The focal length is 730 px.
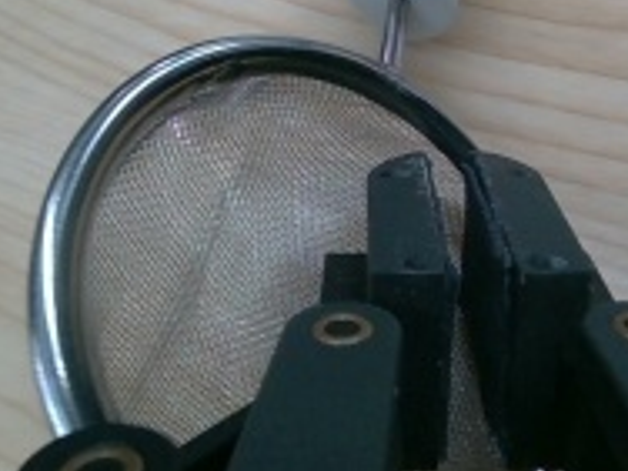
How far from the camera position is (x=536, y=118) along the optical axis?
0.122 m

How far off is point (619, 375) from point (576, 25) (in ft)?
0.283

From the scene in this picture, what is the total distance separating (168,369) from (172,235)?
1.8 cm

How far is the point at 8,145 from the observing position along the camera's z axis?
0.455 ft

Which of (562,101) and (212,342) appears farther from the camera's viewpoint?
(562,101)

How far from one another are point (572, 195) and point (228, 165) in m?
0.055

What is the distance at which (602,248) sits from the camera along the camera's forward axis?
110mm

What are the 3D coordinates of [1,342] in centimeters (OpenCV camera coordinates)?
(-4.9, 1.7, 12.3)

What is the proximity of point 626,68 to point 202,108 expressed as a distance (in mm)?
74

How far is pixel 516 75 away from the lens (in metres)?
0.126

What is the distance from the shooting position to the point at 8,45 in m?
0.149

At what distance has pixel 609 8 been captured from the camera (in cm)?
12.8

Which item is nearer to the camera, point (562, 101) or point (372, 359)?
point (372, 359)

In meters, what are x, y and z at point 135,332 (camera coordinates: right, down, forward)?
(-0.023, 0.012, 0.099)

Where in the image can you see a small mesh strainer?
(202, 278)

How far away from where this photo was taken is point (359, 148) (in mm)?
102

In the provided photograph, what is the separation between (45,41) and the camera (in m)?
0.148
